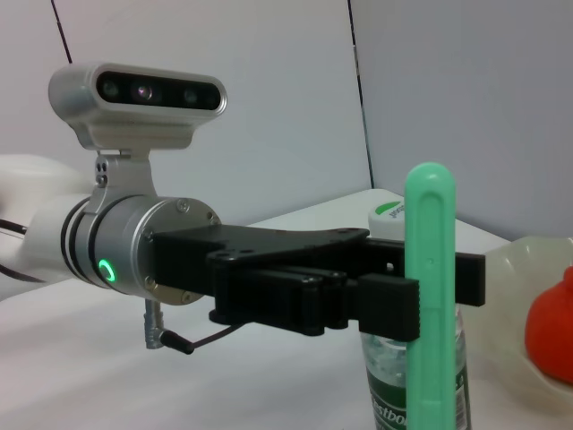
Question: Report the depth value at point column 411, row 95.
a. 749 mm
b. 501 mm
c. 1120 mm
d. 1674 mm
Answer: a

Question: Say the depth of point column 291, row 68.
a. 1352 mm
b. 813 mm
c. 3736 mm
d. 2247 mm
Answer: b

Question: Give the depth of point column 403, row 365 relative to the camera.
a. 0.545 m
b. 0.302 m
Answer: b

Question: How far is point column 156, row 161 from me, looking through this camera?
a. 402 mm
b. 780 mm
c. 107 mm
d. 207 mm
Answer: b

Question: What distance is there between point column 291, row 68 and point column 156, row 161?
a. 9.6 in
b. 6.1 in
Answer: a

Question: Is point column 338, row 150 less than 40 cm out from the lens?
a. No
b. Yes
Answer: a

